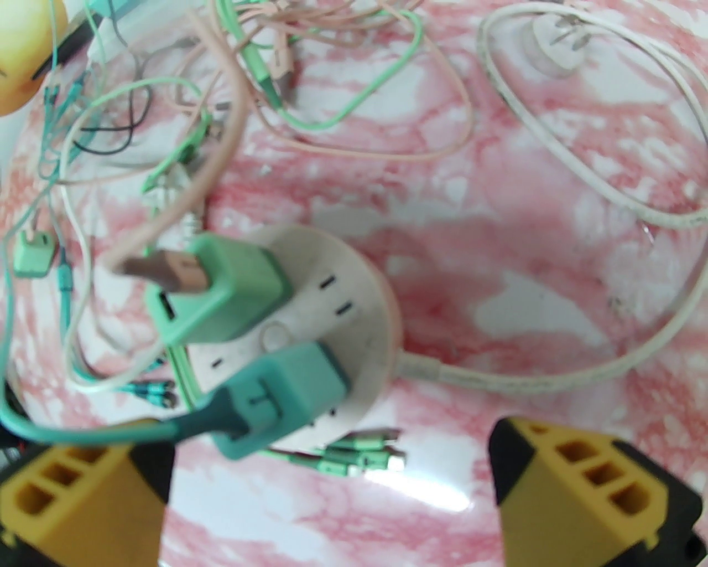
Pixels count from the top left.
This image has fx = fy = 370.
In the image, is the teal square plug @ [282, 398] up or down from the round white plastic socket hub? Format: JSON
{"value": "down"}

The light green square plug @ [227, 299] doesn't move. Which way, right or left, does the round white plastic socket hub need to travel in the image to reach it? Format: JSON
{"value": "left"}

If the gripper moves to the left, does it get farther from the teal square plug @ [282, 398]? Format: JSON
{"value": false}

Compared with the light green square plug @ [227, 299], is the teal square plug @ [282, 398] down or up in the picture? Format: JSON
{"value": "down"}

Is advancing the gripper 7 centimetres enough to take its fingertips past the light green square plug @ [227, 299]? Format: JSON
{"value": true}

